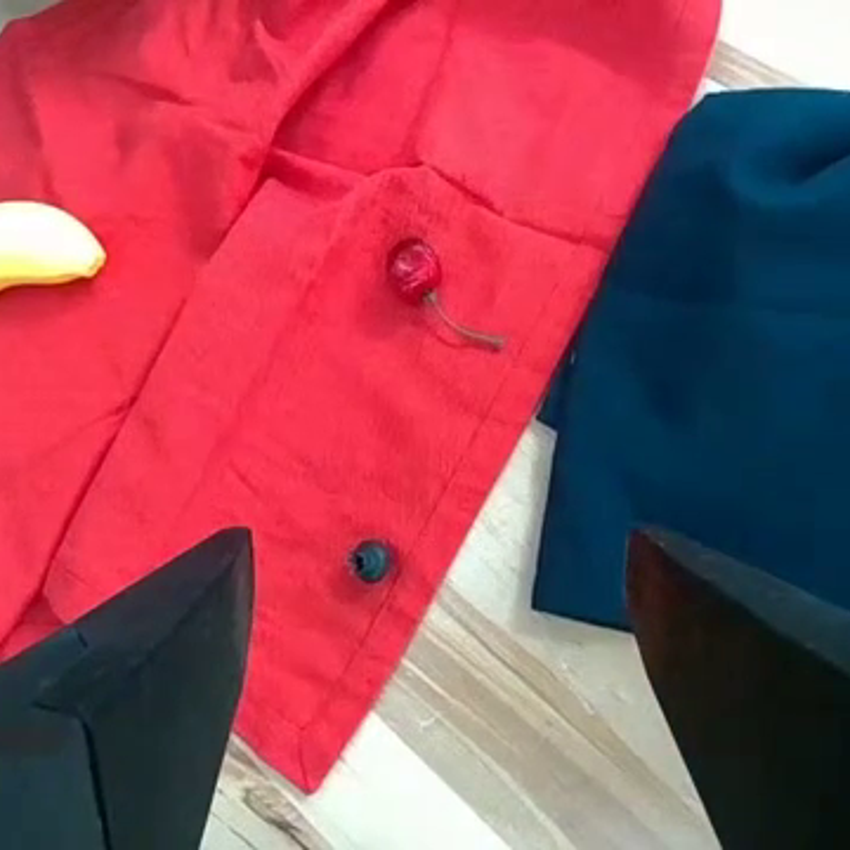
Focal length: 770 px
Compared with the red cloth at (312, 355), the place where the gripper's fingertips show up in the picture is lower.
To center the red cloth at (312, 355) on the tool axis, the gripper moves 3.6 cm to the left and 2.3 cm down.
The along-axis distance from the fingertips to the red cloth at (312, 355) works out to 19.2 cm.
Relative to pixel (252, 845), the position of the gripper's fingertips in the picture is higher.
